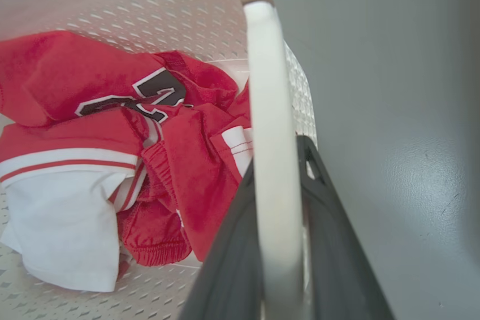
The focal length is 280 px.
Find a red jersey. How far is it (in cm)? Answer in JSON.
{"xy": [60, 72], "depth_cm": 18.8}
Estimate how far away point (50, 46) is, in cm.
18.9
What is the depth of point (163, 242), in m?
0.227
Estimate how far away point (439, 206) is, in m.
0.212
